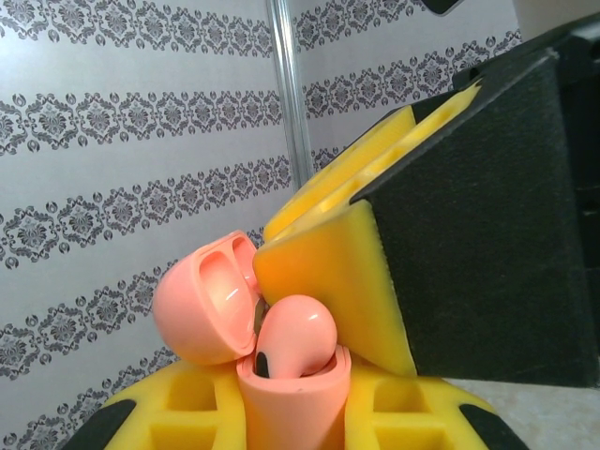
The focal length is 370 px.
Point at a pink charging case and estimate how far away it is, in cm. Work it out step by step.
Position in the image: (292, 412)
Edge pixels: (246, 407), (347, 396)
Span in pixels = √((347 - 246)² + (407 - 396)²) = 102 px
True span ≈ 1.7 cm
Depth = focal length · true span / span in pixels = 370 · 1.7 / 102 = 6.2 cm
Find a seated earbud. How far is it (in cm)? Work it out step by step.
Position in the image: (296, 341)
Edge pixels: (258, 337), (337, 337)
Span in pixels = 337 - 258 = 79 px
True span ≈ 1.5 cm
Depth = focal length · true span / span in pixels = 370 · 1.5 / 79 = 7.0 cm
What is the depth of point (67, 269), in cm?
49.5
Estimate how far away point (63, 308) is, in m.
0.493
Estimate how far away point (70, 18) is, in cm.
48.7
